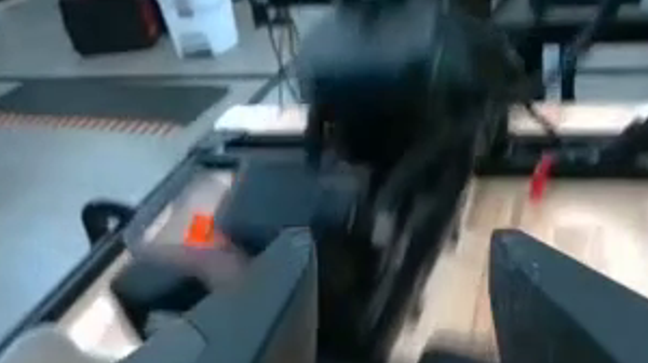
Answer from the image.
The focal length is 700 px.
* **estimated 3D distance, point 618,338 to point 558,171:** 70.1 cm
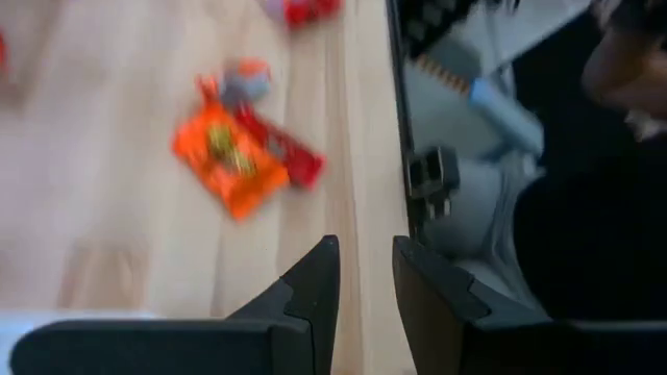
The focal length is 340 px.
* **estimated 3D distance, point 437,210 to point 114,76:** 30.7 cm
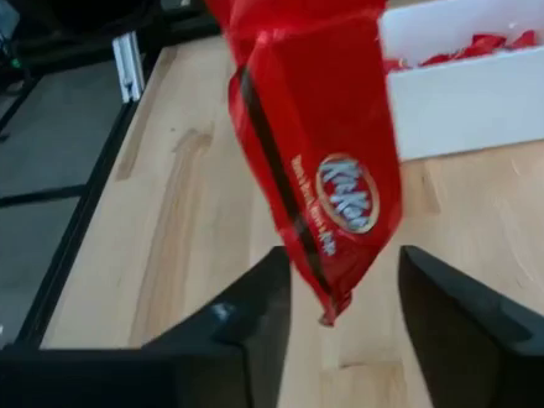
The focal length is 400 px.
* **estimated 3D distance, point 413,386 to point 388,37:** 28.5 cm
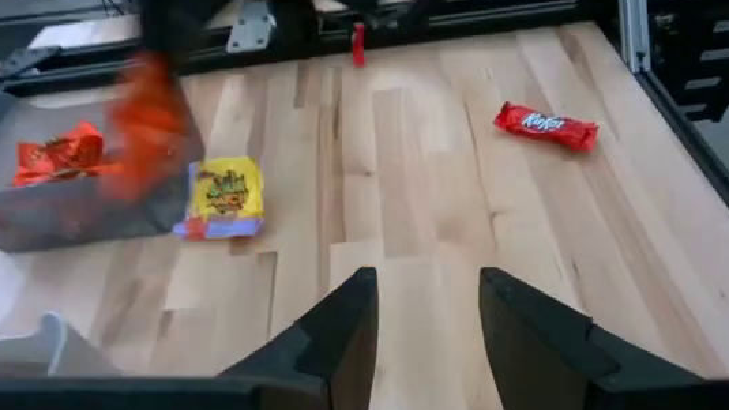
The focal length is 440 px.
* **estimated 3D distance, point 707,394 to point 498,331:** 5.3 cm
